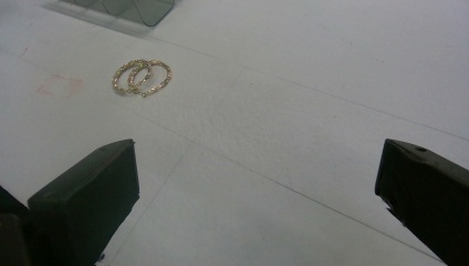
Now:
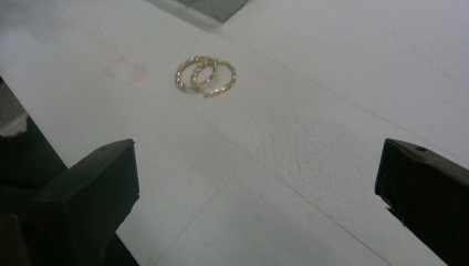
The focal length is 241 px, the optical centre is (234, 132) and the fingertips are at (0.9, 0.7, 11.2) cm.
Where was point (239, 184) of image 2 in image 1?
[185, 168]
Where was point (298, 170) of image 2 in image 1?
[237, 144]
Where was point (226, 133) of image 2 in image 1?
[167, 125]
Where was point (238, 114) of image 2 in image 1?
[177, 106]
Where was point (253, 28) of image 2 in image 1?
[182, 28]
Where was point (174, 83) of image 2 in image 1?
[112, 89]
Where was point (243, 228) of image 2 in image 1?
[195, 206]
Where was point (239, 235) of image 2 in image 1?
[191, 213]
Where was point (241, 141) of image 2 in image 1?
[183, 129]
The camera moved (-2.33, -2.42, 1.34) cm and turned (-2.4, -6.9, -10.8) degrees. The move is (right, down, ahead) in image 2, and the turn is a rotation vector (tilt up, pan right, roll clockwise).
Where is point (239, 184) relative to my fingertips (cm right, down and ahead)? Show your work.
Same point in image 1: (185, 168)
Lens distortion: small
Without the rotation = (185, 168) rotated by (2.4, 6.9, 10.8) degrees = (210, 150)
Shift in y = 150 - 184 = -34 px
Pixels from centre = 150 - 132 = 18 px
Depth = (focal length × move down - pixels from centre × move ahead) / shift = (241 × (-2.42) - 18 × 1.34) / (-34) = (-583.22 - 24.12) / (-34) = -607.34 / (-34) = 17.9 cm
Right of the camera = (x - centre x) × depth / focal length = (239 - 234) × 17.9 / 241 = 0.4 cm
Down from the camera = (y - centre y) × depth / focal length = (184 - 132) × 17.9 / 241 = 3.9 cm
From the fingertips = (right, down, depth) - fingertips = (0.4, 3.9, 17.9) - (0.9, 0.7, 11.2) = (-0.5, 3.2, 6.7) cm
If I closed now, would that point be between the fingertips? no
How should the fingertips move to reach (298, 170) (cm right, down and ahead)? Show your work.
Same point in image 1: (237, 144)
Lens distortion: small
Without the rotation = (237, 144) rotated by (2.4, 6.9, 10.8) degrees = (265, 137)
Shift in x = 265 - 298 = -33 px
Pixels from centre = 265 - 234 = 31 px
Depth = (focal length × move right - pixels from centre × move ahead) / shift = (241 × (-2.33) - 31 × 1.34) / (-33) = (-561.53 - 41.54) / (-33) = -603.07 / (-33) = 18.3 cm
Right of the camera = (x - centre x) × depth / focal length = (298 - 234) × 18.3 / 241 = 4.9 cm
Down from the camera = (y - centre y) × depth / focal length = (170 - 132) × 18.3 / 241 = 2.9 cm
From the fingertips = (right, down, depth) - fingertips = (4.9, 2.9, 18.3) - (0.9, 0.7, 11.2) = (4.0, 2.2, 7.1) cm
If I closed now, would that point be between the fingertips? no
